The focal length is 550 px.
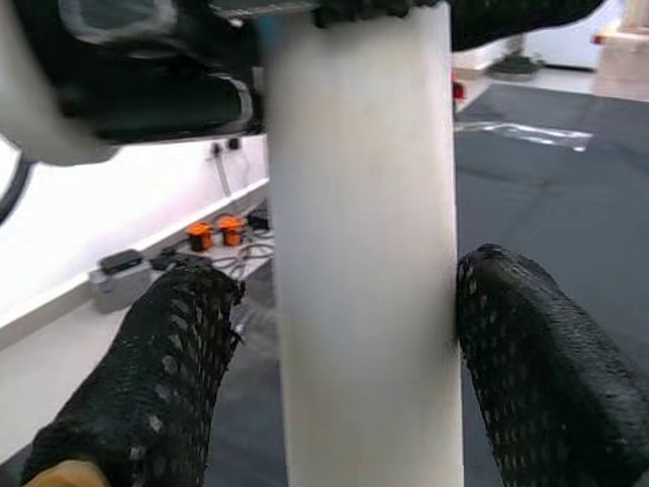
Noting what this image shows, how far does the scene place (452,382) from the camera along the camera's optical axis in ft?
0.32

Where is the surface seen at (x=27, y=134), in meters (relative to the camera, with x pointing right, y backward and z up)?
(-0.052, -0.093, 0.019)

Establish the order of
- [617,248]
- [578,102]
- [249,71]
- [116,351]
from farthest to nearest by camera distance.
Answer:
[578,102] → [617,248] → [249,71] → [116,351]

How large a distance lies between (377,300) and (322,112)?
31 mm

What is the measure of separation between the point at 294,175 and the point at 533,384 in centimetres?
4.7

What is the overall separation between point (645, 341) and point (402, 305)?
0.31 meters

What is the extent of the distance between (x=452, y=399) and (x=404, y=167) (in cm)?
4.2

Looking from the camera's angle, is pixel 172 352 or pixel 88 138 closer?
pixel 172 352

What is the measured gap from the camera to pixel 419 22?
0.08 metres

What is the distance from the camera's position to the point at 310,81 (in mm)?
85

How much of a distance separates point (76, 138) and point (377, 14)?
58 millimetres

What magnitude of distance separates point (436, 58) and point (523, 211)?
429 mm

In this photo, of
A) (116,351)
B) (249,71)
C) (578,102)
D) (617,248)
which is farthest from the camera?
(578,102)

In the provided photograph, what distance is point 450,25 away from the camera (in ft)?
0.30

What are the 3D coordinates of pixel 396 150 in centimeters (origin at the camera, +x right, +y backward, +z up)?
(1.1, -8.7, 1.4)

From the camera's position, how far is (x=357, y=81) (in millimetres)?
84

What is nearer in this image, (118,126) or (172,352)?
(172,352)

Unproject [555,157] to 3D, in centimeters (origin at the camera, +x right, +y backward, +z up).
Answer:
(24.5, -60.3, 9.1)

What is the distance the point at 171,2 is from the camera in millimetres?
70

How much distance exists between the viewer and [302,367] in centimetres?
9.5

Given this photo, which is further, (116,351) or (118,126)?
(118,126)

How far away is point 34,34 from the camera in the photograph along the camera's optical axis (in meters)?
0.09

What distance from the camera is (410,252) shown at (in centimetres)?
9.0
